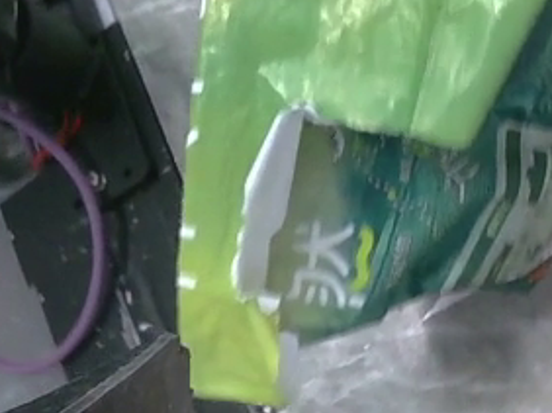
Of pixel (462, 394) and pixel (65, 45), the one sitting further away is pixel (65, 45).
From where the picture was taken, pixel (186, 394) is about 15.2 centimeters away.
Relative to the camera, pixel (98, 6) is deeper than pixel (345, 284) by 29.0 centimeters.
